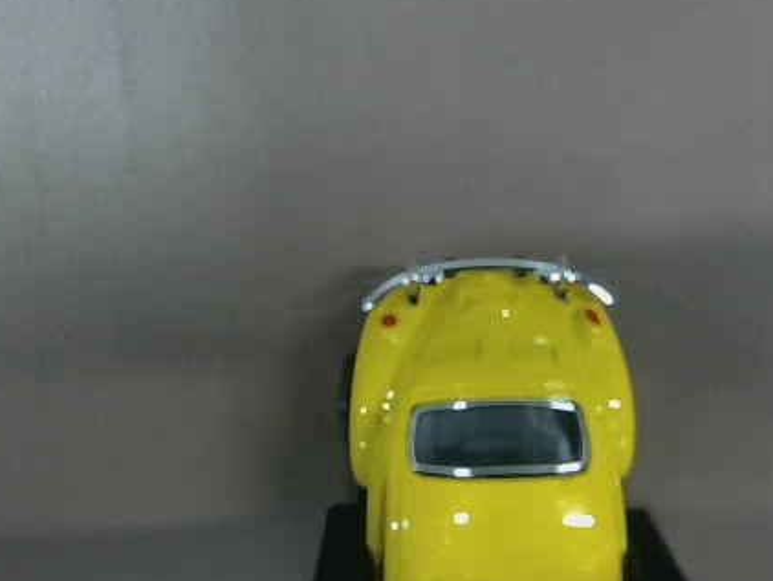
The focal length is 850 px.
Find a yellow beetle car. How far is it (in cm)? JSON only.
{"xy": [491, 415], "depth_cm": 12.9}
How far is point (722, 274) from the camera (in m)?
0.159
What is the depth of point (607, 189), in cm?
15.6
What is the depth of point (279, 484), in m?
0.166
